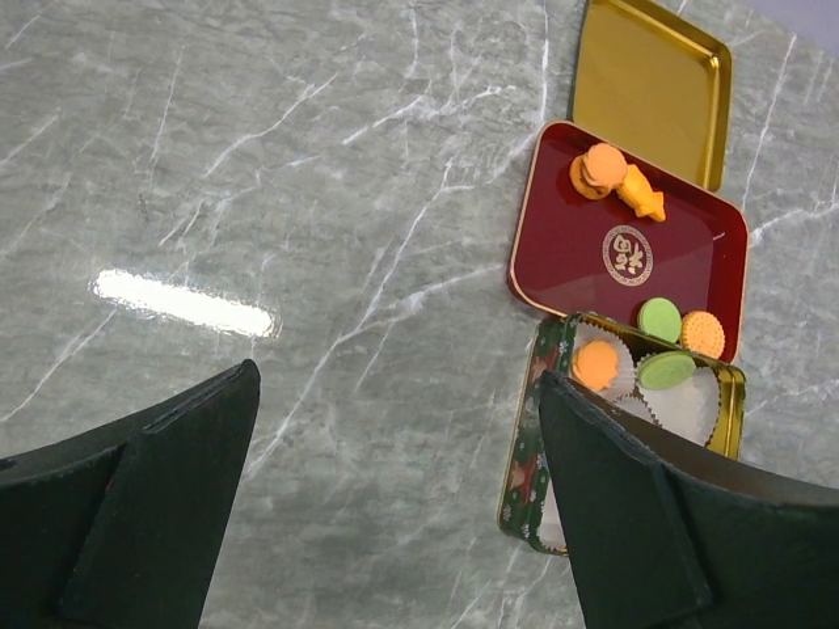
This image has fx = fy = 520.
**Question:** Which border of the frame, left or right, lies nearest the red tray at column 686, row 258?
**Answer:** right

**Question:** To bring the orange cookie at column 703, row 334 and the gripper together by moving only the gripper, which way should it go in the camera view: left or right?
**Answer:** right

